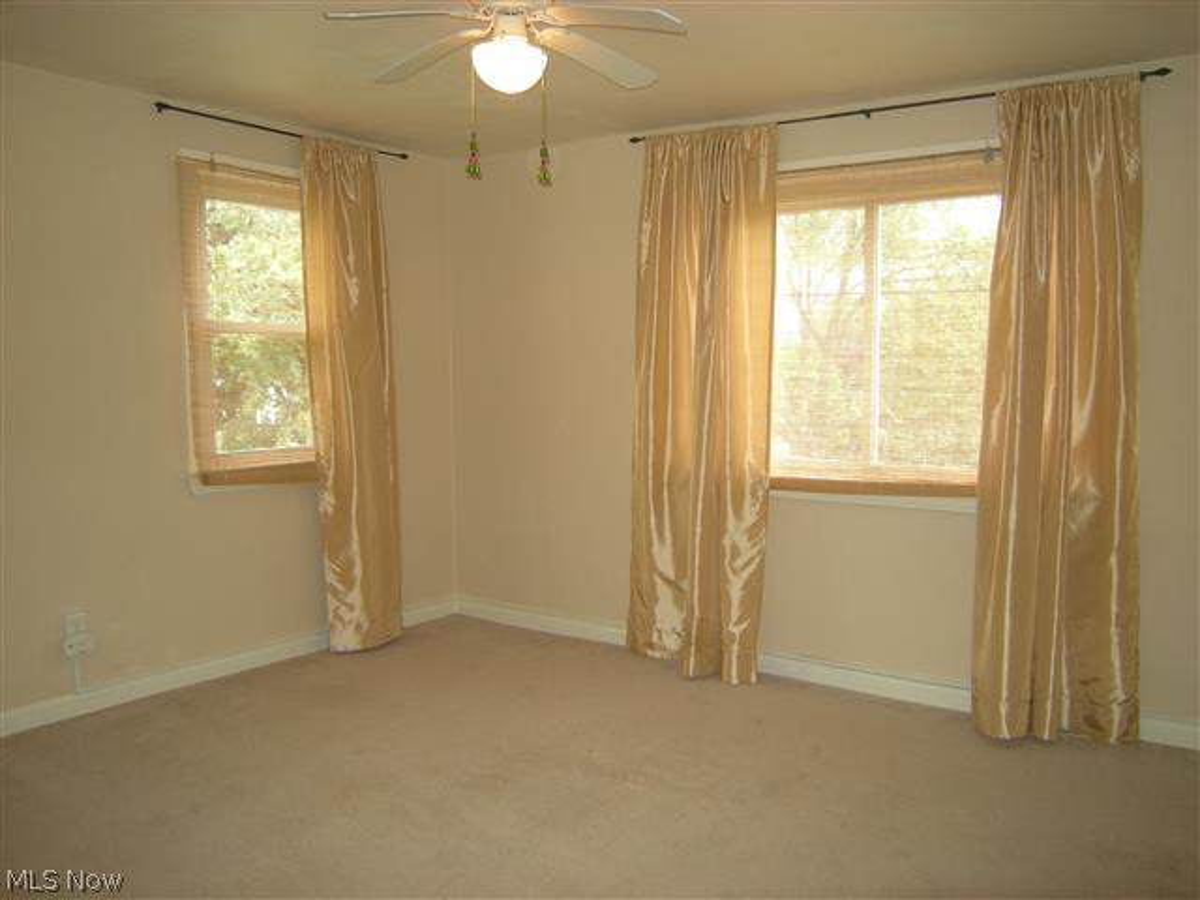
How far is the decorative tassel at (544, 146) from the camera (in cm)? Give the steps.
Edge pixels: (545, 73), (545, 187)
Actual span ≈ 28.3 cm
Span in the image = 187 - 73 = 114 px
Focal length ≈ 970 px
Distance from the camera = focal length * actual span / span in the image = 970 * 28.3 / 114 = 240.8 cm
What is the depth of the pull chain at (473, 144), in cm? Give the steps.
Edge pixels: (470, 67), (476, 180)
Actual span ≈ 28.1 cm
Span in the image = sqrt((476 - 470)^2 + (180 - 67)^2) = 113 px
Distance from the camera = focal length * actual span / span in the image = 970 * 28.1 / 113 = 241.2 cm
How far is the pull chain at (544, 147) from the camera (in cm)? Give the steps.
Edge pixels: (546, 71), (546, 187)
Actual span ≈ 29.0 cm
Span in the image = 187 - 71 = 116 px
Distance from the camera = focal length * actual span / span in the image = 970 * 29.0 / 116 = 242.5 cm
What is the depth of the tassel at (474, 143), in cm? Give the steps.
Edge pixels: (470, 68), (476, 180)
Actual span ≈ 27.7 cm
Span in the image = sqrt((476 - 470)^2 + (180 - 68)^2) = 112 px
Distance from the camera = focal length * actual span / span in the image = 970 * 27.7 / 112 = 239.9 cm
